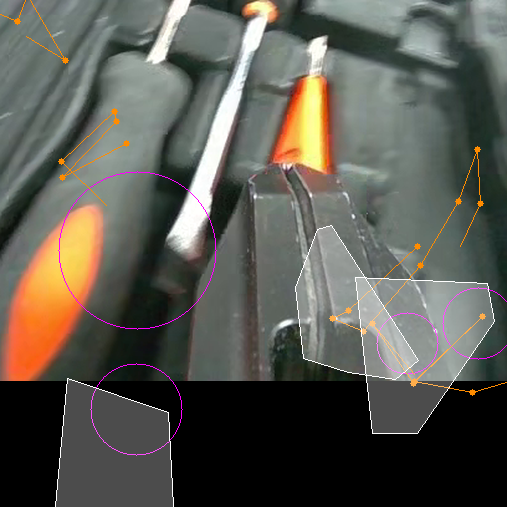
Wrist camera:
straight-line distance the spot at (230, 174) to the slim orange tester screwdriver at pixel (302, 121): 1 inch
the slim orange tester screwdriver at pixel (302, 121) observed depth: 5 inches
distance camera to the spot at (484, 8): 7 inches
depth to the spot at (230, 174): 4 inches
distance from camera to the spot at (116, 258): 3 inches
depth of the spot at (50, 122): 4 inches
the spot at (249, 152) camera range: 5 inches
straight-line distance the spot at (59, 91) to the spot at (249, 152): 2 inches
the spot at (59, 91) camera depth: 4 inches
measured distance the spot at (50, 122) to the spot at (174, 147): 1 inch
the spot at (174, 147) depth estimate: 4 inches
